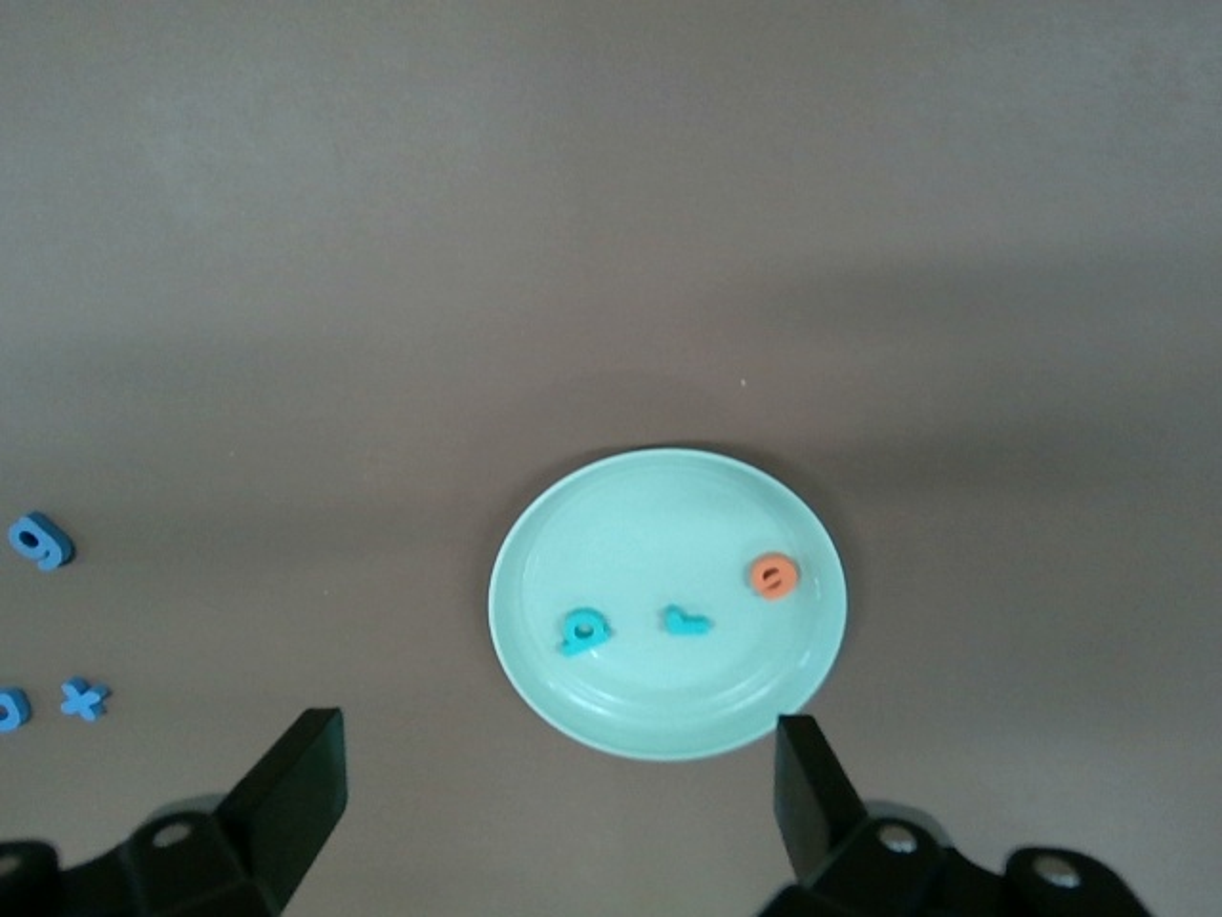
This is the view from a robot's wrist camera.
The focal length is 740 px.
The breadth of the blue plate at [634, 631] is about 19.6 centimeters.
